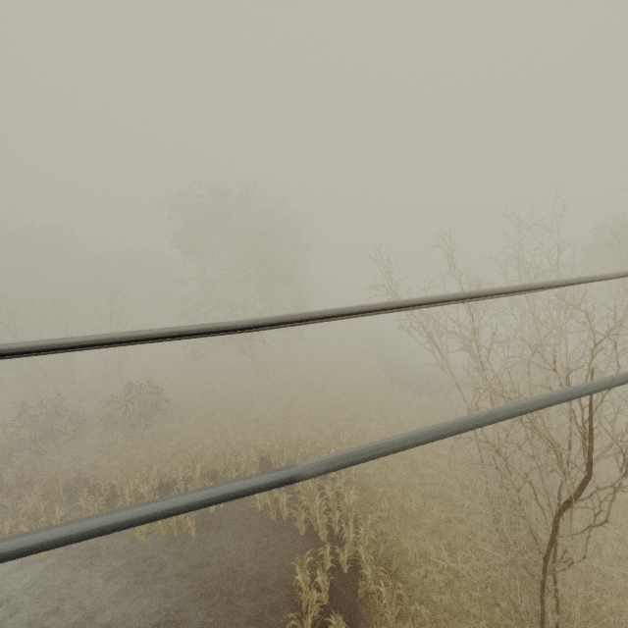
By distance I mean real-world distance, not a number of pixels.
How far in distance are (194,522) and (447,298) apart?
15.4m

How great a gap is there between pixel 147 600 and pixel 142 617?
58cm

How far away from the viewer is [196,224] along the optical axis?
27.2m

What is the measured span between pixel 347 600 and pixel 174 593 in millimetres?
6409

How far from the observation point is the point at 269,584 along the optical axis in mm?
11516

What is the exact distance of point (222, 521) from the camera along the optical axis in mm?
14477

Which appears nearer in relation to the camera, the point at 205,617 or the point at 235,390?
the point at 205,617

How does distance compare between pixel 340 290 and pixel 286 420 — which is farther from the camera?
pixel 340 290

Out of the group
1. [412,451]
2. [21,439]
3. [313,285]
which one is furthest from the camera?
[313,285]

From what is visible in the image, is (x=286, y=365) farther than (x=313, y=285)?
No

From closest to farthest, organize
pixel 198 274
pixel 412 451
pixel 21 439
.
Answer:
1. pixel 412 451
2. pixel 21 439
3. pixel 198 274

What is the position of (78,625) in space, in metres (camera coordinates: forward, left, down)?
(10.91, 8.20, 10.83)

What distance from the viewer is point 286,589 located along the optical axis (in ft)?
37.0

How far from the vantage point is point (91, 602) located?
38.1 ft

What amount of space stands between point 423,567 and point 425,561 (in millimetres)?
827

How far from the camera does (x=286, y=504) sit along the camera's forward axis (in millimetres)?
14023

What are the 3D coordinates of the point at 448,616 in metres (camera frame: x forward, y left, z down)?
(9.79, -4.21, 9.44)

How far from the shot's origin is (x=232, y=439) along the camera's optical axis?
20672 mm

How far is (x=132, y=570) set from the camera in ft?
41.5

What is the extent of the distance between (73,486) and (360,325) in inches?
1367
